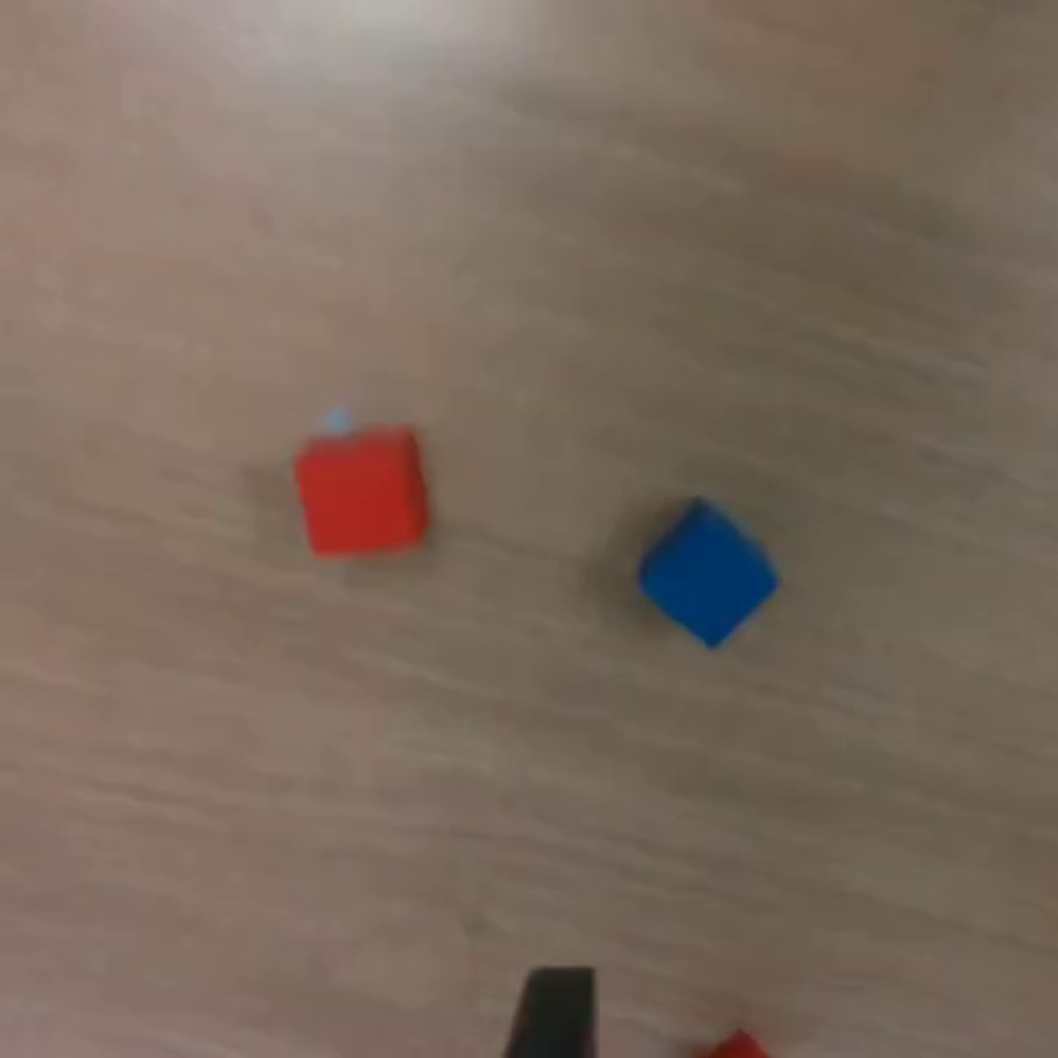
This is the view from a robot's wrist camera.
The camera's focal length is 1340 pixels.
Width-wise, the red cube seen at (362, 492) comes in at 1.1 inches.
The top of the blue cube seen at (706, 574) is 1.1 inches above the table.
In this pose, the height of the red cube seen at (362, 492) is 1.1 inches.
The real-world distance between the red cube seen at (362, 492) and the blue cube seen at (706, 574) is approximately 3.3 inches.
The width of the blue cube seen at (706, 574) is 1.1 inches.
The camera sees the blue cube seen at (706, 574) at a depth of 13.0 inches.
